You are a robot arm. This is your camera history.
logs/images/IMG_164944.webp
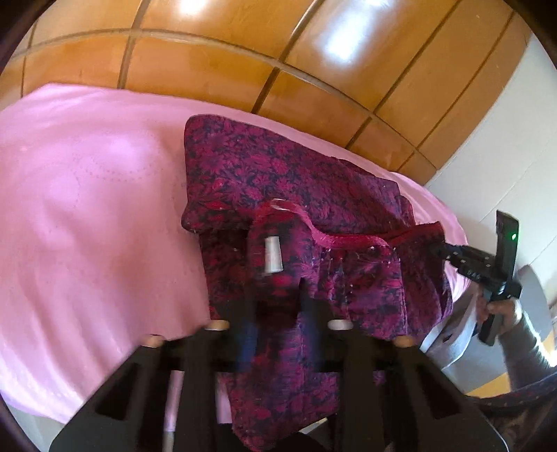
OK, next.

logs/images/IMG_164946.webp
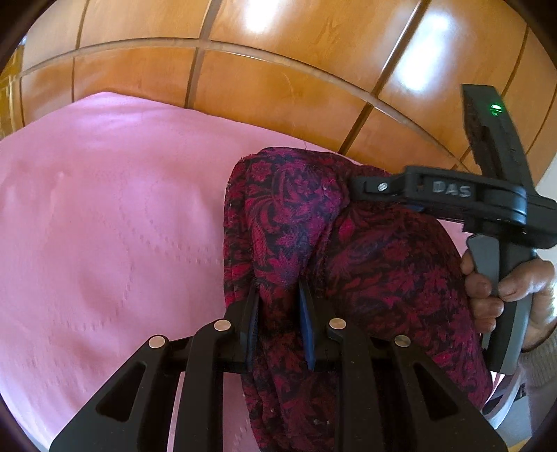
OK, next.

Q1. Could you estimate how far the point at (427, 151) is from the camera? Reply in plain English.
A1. Looking through the camera, the point at (427, 151) is about 48 centimetres away.

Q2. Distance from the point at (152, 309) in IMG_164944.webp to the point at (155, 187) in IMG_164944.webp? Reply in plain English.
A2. The distance from the point at (155, 187) in IMG_164944.webp to the point at (152, 309) in IMG_164944.webp is 14 centimetres.

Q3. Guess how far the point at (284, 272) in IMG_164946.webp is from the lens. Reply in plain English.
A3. In camera coordinates, the point at (284, 272) in IMG_164946.webp has a depth of 12 centimetres.

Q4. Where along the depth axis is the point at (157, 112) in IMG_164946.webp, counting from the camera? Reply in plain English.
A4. The estimated depth of the point at (157, 112) in IMG_164946.webp from the camera is 34 centimetres.

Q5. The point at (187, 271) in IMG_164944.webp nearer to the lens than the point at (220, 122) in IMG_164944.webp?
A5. Yes

